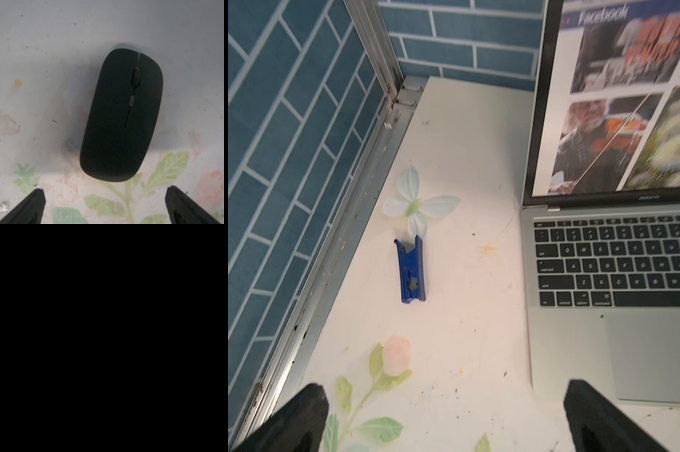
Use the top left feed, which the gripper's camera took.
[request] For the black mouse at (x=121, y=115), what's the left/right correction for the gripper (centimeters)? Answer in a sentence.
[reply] Taken left-right from the claw, the black mouse at (x=121, y=115) is located 1.5 cm to the right.
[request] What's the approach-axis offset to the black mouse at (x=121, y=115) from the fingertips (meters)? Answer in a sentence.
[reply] The gripper's remaining advance to be level with the black mouse at (x=121, y=115) is 0.034 m.
